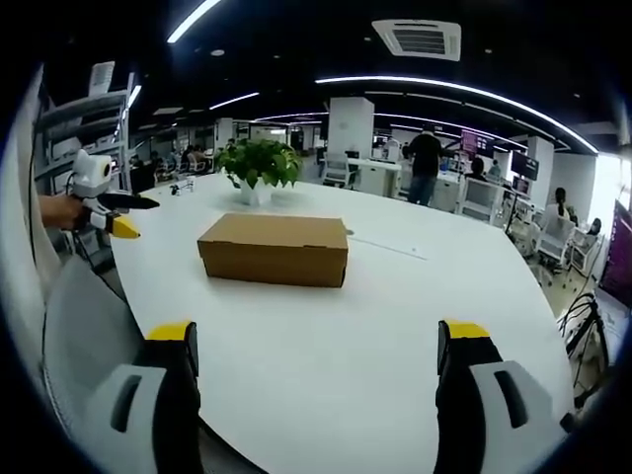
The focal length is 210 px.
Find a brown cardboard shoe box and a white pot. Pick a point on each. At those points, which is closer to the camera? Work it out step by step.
Brown cardboard shoe box: pixel (249, 247), depth ≈ 37.1 cm
White pot: pixel (258, 197), depth ≈ 86.6 cm
Comparison: 37.1 < 86.6
Closer to the camera: brown cardboard shoe box
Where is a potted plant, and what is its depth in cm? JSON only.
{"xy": [260, 165], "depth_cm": 77.5}
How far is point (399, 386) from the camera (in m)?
0.204
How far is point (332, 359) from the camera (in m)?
0.252
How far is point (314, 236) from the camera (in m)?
0.407
